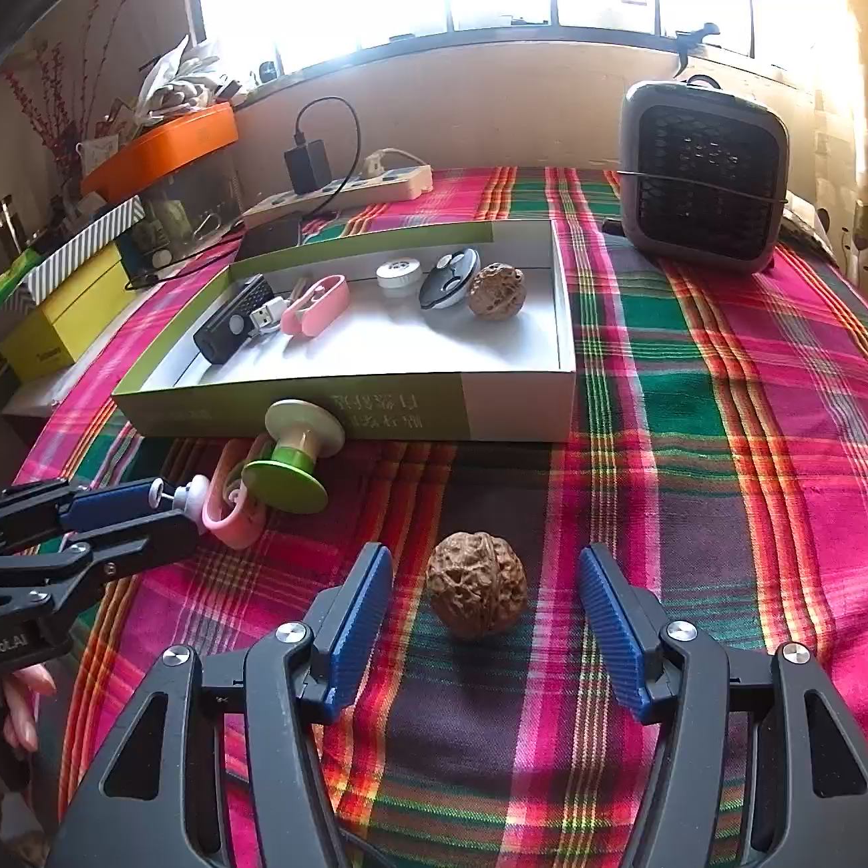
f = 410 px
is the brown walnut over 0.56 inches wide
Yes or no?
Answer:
yes
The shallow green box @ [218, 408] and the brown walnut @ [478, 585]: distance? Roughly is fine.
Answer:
The straight-line distance between the shallow green box and the brown walnut is 6 inches.
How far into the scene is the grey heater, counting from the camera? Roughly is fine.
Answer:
The z-distance from the camera to the grey heater is 7 inches.
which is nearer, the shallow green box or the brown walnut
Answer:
Measured from the camera, the closer of the shallow green box and the brown walnut is the brown walnut.
